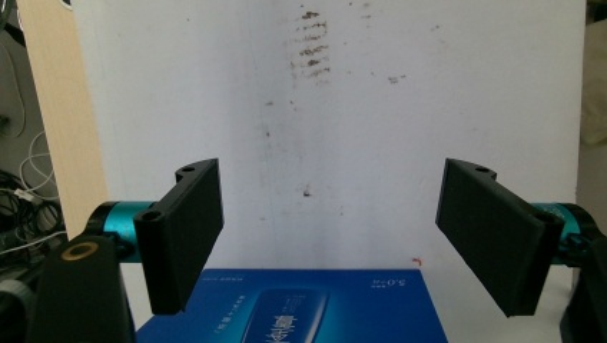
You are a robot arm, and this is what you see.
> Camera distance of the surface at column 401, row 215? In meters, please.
0.321 metres, roughly.
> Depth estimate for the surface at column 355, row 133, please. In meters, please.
It's roughly 0.316 metres from the lens.
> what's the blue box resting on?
the white surface
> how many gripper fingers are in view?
two
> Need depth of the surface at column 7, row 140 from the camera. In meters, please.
1.227 metres, roughly.
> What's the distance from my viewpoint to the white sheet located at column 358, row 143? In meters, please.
About 0.317 metres from the camera.
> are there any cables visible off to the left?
Yes, there are some cables at the left edge.
